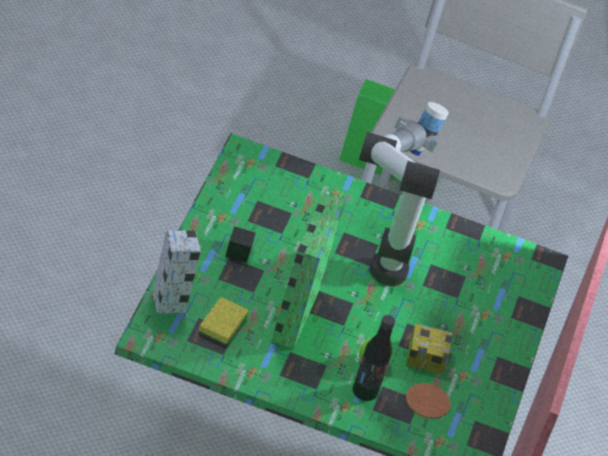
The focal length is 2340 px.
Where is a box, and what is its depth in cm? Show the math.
Location: (176, 271)
Edges: (157, 267), (194, 276)
Size in pixels = √((194 − 157)² + (276 − 267)²) = 38 px
Physical size ≈ 8.6 cm
Distance = focal length × physical size ÷ size in pixels = 2340 × 8.6 ÷ 38 = 529.6 cm
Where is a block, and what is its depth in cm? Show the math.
Location: (240, 244)
Edges: (235, 259), (245, 229)
Size in pixels = √((245 − 235)² + (259 − 229)²) = 32 px
Physical size ≈ 7.5 cm
Distance = focal length × physical size ÷ size in pixels = 2340 × 7.5 ÷ 32 = 548.4 cm
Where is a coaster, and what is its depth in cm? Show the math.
Location: (427, 401)
Edges: (407, 400), (449, 400)
Size in pixels = 449 − 407 = 42 px
Physical size ≈ 10.0 cm
Distance = focal length × physical size ÷ size in pixels = 2340 × 10.0 ÷ 42 = 557.1 cm
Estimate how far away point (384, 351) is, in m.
5.106
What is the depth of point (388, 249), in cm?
542.7
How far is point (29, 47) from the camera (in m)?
7.198
